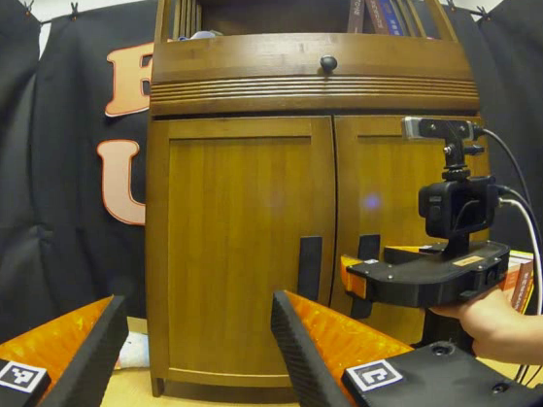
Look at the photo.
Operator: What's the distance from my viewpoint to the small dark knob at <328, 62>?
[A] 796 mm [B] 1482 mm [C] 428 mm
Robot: [C] 428 mm
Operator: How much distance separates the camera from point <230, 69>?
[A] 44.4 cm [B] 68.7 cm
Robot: [A] 44.4 cm
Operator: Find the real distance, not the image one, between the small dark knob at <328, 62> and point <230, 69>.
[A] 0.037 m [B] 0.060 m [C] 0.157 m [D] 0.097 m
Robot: [C] 0.157 m
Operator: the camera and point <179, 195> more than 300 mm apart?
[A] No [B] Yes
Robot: [B] Yes
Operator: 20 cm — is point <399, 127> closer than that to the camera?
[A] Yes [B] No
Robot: [B] No
